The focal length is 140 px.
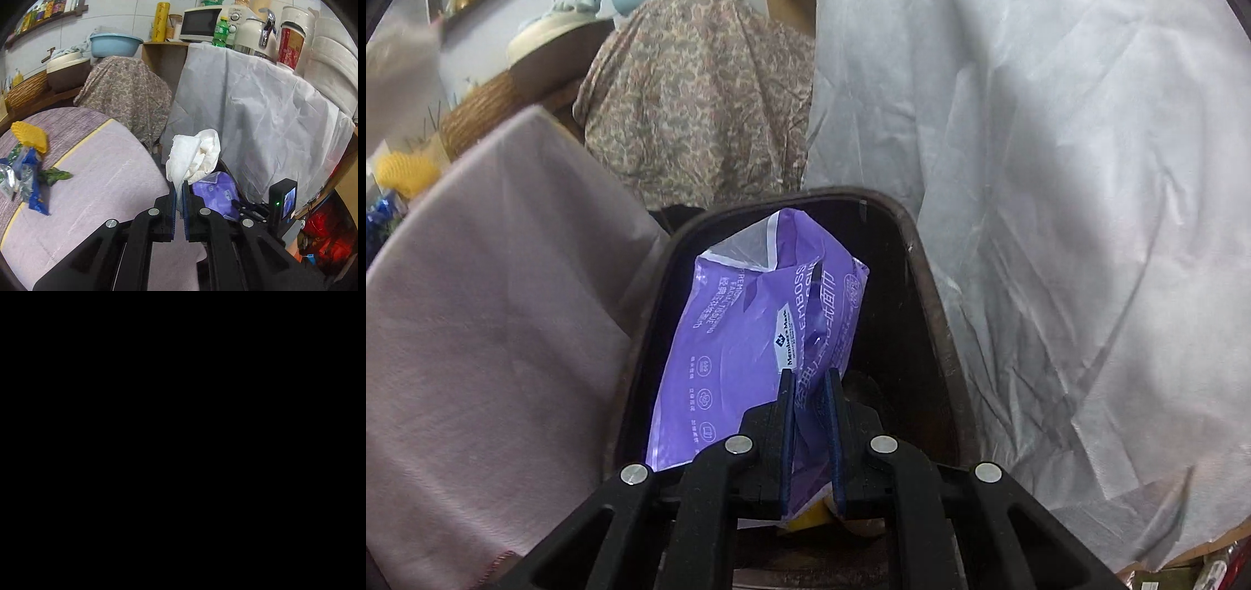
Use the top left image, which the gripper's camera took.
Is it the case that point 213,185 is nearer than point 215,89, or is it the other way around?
point 213,185

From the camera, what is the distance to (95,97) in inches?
22.99

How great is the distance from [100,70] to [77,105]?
0.221 m

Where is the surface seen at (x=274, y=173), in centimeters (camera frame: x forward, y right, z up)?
(33.4, 28.6, -6.5)

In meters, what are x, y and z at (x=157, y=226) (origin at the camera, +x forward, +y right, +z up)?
(0.068, -0.011, -0.042)

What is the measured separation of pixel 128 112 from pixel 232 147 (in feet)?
1.937

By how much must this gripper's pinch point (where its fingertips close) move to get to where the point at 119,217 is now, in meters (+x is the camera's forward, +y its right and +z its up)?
(0.011, -0.070, -0.044)

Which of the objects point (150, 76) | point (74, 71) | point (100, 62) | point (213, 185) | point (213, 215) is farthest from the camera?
point (150, 76)

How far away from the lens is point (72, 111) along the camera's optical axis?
305mm

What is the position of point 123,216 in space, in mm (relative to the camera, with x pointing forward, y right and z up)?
(144, -66, -78)

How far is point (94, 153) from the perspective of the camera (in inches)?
8.21

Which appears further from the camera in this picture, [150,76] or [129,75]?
[150,76]

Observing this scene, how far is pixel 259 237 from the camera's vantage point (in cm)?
4.9

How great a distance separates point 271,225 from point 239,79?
431 millimetres

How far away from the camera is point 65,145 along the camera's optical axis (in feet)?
0.689

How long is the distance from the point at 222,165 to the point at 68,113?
1.725 ft

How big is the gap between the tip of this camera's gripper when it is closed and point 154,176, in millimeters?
75

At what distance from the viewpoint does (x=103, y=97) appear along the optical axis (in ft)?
1.996

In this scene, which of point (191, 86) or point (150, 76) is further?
point (150, 76)

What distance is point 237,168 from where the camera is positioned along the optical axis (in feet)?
1.539

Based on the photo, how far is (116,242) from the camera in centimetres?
5.4

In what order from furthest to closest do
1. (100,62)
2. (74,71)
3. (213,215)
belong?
(100,62) > (74,71) > (213,215)

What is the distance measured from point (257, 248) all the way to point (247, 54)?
20.48 inches

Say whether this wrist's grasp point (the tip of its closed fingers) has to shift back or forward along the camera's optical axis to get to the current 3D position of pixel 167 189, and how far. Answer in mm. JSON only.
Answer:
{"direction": "forward", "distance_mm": 59}

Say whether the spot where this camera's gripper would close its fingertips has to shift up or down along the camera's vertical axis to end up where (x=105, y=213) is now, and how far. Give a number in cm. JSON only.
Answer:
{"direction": "down", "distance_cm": 4.1}

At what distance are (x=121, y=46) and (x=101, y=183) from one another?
76.3 cm

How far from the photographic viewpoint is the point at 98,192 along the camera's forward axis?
0.159 metres
